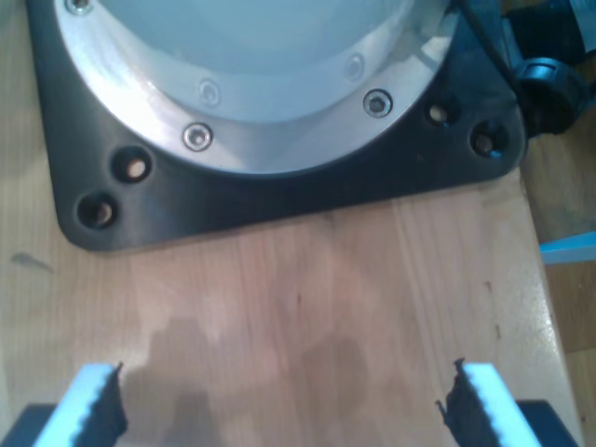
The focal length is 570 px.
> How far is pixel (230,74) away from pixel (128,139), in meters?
0.077 meters
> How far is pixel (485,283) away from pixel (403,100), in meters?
0.064 meters
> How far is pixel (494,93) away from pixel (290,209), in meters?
0.074 meters
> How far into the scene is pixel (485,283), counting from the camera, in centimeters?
18.1 centimeters
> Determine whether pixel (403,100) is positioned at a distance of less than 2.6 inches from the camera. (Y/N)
N
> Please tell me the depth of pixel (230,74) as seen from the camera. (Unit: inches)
4.2 inches
